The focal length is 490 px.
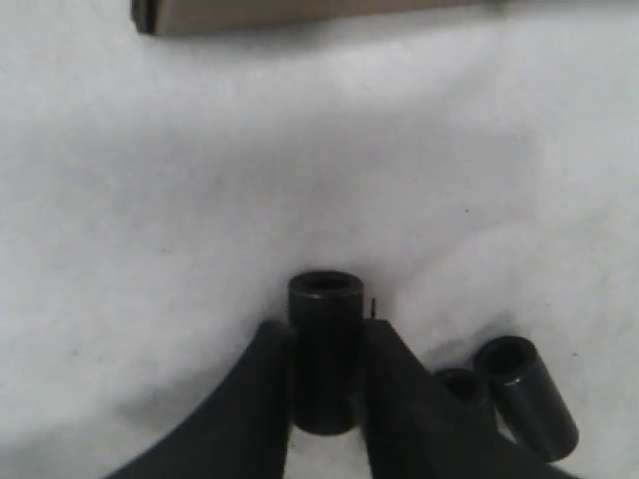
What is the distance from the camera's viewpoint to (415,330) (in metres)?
0.136

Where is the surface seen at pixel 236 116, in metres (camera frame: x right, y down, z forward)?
(-0.018, -0.022, 0.108)

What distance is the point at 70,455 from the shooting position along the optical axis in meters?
0.108

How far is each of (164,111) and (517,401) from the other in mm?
116

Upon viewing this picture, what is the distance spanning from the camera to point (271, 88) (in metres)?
0.110

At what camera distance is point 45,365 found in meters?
0.103

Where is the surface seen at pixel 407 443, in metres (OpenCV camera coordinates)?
(0.012, 0.031, 0.069)

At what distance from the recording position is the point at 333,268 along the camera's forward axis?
0.123 metres

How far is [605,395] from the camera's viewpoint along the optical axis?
0.169 m

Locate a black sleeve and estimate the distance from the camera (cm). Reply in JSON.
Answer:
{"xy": [324, 300], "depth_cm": 10.4}

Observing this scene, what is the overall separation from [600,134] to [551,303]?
53 mm

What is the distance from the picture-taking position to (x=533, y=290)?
5.86 inches

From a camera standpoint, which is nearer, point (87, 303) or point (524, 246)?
point (87, 303)

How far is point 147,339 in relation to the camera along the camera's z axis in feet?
0.359

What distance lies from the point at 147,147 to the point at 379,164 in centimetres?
5.5

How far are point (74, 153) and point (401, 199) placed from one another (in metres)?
0.076

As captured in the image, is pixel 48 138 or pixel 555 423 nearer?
pixel 48 138
